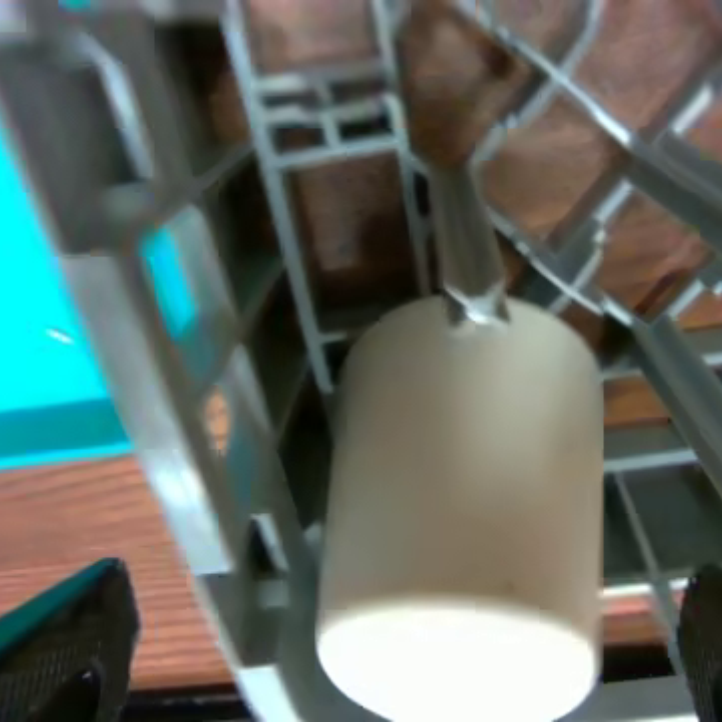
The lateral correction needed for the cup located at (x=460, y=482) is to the right.
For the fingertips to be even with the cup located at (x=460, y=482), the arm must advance 3.2 centimetres.
